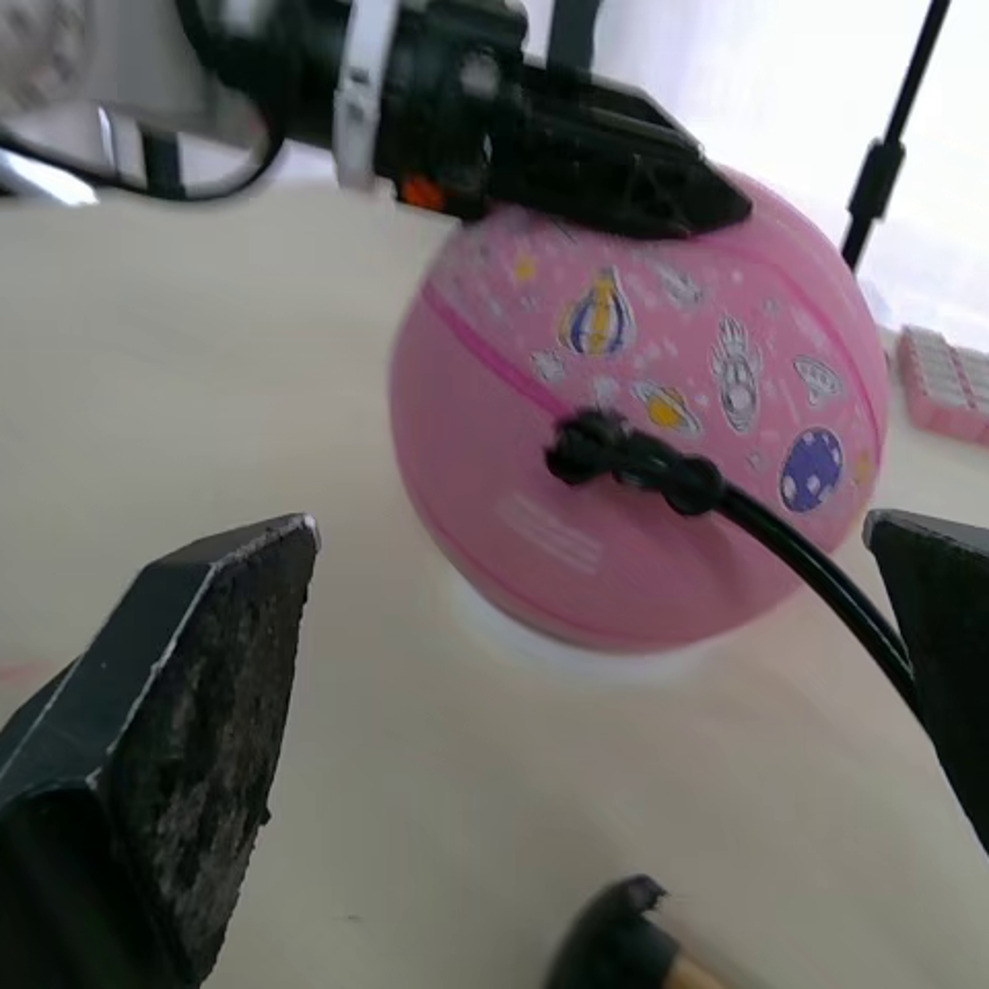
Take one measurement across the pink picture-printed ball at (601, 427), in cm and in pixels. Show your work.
Actual size ~ 14.7 cm
Endpoints: (396, 455), (886, 389)
Apparent size = sqrt((886 - 396)**2 + (455 - 389)**2) = 494 px
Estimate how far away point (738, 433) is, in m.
0.207
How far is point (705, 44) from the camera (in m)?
0.839
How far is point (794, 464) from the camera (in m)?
0.214
